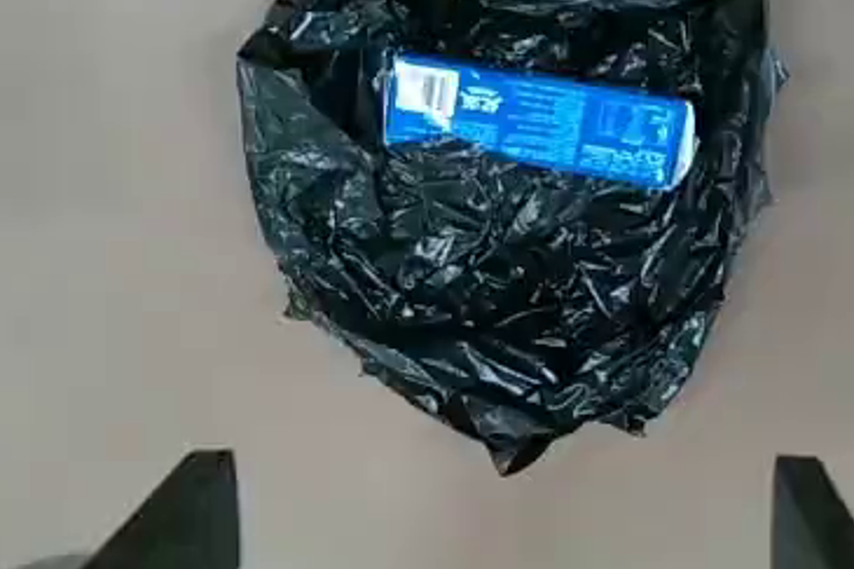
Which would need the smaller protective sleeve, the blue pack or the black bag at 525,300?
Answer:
The blue pack.
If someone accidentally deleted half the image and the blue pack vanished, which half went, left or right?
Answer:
Right.
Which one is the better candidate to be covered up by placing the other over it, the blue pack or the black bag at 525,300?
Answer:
The blue pack.
